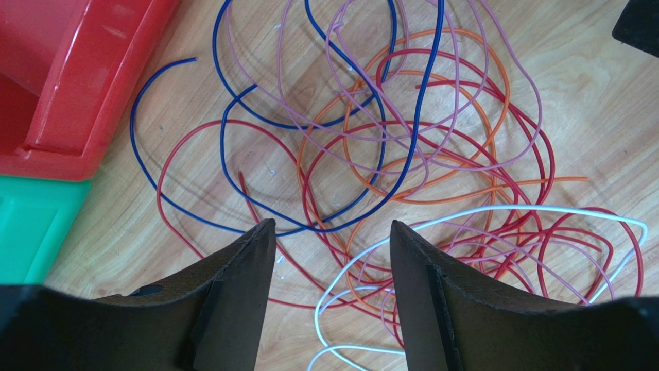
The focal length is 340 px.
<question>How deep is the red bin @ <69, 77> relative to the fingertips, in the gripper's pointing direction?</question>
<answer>That'd be 38 mm.</answer>
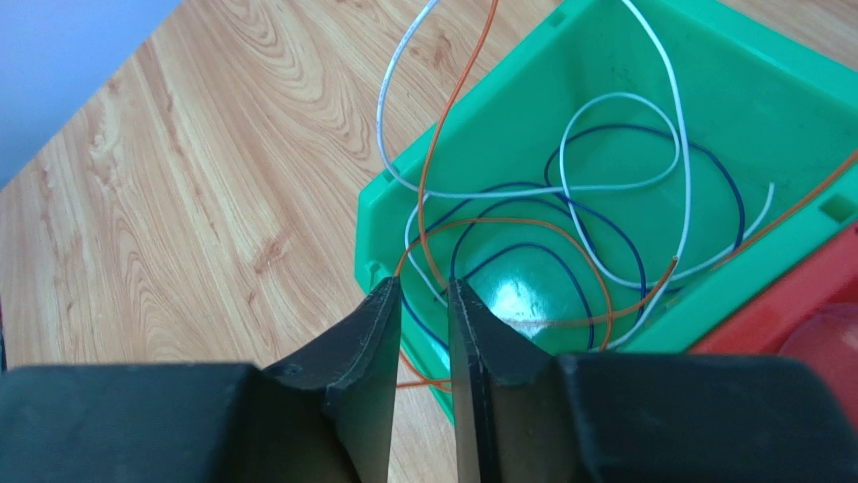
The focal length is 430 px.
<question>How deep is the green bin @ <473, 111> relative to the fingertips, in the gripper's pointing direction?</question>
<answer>That'd be 68 mm.</answer>
